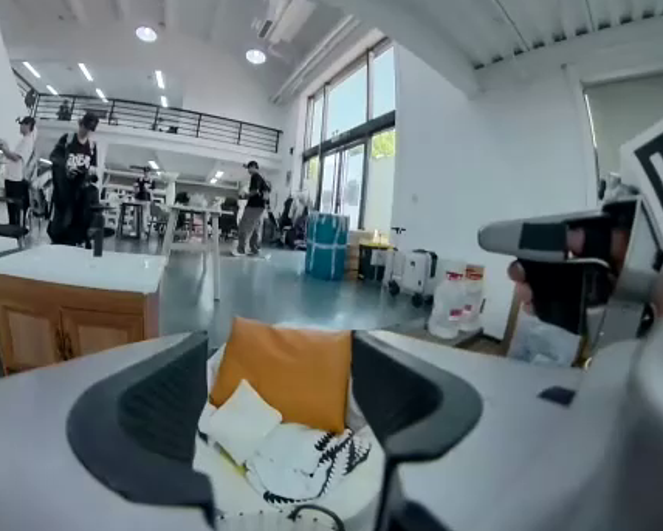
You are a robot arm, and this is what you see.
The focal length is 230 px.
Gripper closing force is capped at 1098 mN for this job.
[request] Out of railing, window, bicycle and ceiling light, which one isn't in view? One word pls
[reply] Bicycle
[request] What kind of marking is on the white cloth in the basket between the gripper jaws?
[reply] Black zigzag, jagged pattern
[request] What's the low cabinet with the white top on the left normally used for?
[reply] It's normally used for storing things behind its doors.
[request] Of point (468, 47) and the orange pillow at (287, 375), which has the smaller depth?
[reply] the orange pillow at (287, 375)
[request] At what distance from the camera does point (406, 280) appear?
[reply] about 2.67 metres
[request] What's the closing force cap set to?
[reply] 1098 mN
